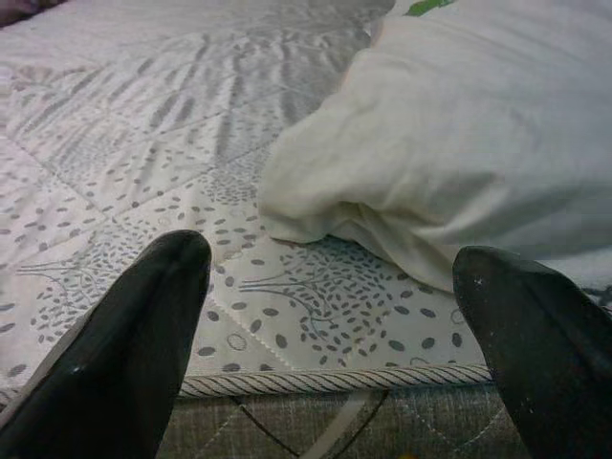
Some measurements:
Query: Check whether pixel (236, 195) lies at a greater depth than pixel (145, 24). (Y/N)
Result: N
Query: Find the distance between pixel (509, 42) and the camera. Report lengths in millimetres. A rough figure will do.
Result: roughly 190 mm
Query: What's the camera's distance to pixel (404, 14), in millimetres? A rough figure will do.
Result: roughly 254 mm
